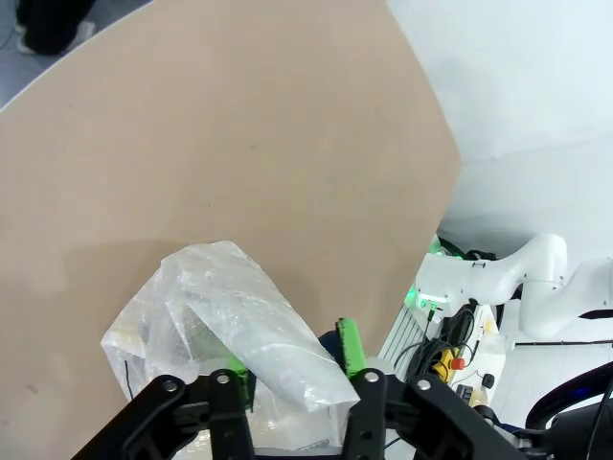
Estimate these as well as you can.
Is it the spot at pixel <556, 78> or the spot at pixel <312, 20> that's farther from the camera? Reply in plain English. -> That would be the spot at pixel <556, 78>.
Is it the spot at pixel <330, 264> or the spot at pixel <379, 295> that's farther from the camera? Reply in plain English. -> That would be the spot at pixel <379, 295>.
Is it the spot at pixel <429, 35> or the spot at pixel <416, 295> that's farther from the camera? Reply in plain English. -> That would be the spot at pixel <429, 35>.
